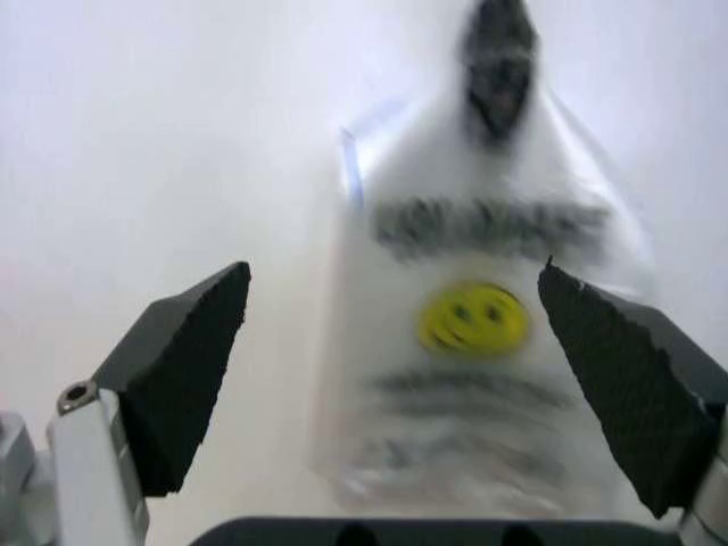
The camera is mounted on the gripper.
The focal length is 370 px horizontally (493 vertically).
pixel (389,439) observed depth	0.429 metres
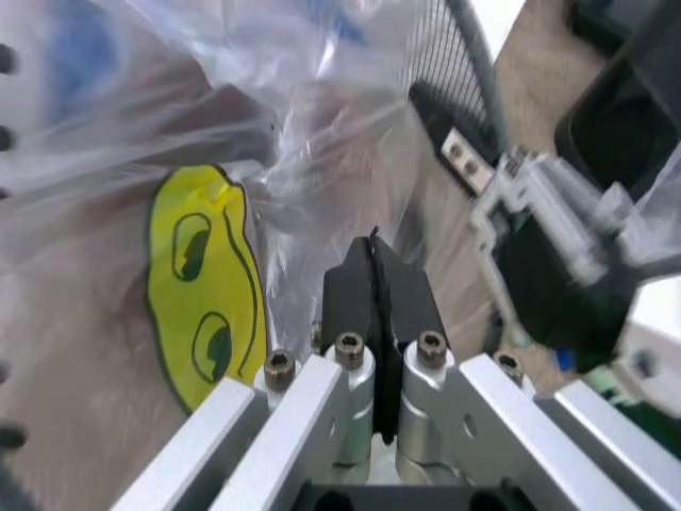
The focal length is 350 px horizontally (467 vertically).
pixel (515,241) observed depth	0.153 metres
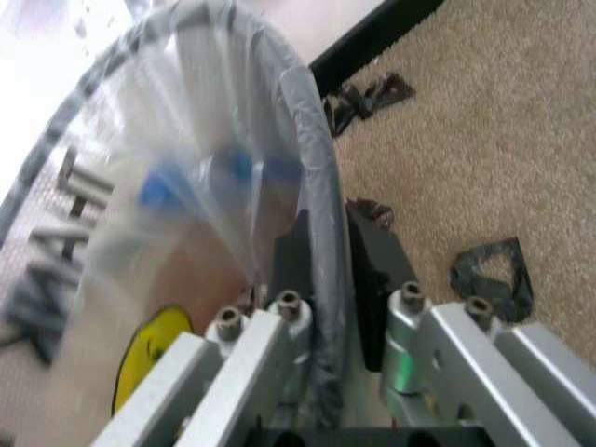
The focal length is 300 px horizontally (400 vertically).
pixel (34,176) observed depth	0.171 metres
